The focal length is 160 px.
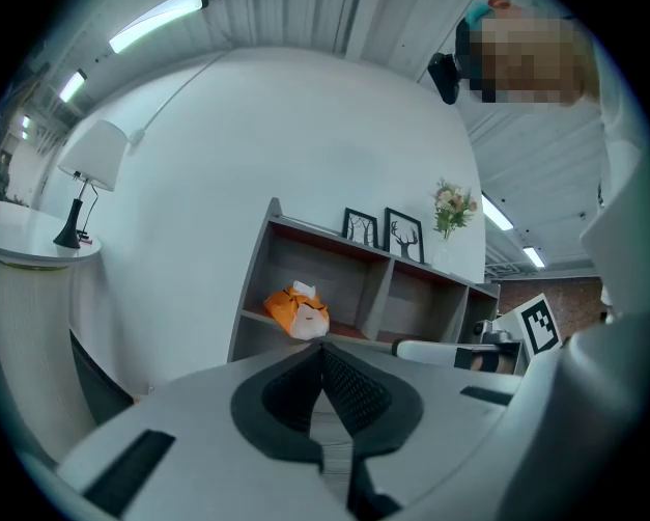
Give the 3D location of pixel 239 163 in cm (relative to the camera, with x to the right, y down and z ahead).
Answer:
(-32.3, -37.2, 50.0)

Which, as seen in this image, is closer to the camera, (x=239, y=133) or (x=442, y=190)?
(x=442, y=190)

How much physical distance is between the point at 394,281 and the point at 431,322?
23.1 centimetres

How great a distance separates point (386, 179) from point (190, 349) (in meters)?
0.957

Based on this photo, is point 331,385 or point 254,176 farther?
point 254,176

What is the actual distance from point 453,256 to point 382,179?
45.1 centimetres

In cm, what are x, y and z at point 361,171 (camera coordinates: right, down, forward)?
(14.1, -34.6, 55.6)

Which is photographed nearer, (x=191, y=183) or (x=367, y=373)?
(x=367, y=373)

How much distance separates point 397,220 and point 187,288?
762 millimetres

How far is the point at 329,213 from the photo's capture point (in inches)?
20.01

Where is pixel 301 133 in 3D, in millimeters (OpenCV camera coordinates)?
(-100, -541, 555)

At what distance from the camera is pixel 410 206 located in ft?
1.847

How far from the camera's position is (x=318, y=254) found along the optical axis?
47.5cm

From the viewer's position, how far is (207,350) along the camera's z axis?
39.5 centimetres

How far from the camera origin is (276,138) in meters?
0.537

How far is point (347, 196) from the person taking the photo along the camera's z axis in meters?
0.528

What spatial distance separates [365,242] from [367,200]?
0.609ft

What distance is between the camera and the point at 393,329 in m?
0.482

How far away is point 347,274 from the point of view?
48.1cm

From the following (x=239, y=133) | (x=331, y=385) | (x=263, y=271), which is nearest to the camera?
(x=331, y=385)

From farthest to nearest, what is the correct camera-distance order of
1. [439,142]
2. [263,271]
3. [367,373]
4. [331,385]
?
[439,142] → [263,271] → [331,385] → [367,373]

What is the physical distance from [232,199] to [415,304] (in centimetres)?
74.0

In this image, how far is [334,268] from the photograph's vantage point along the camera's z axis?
477mm
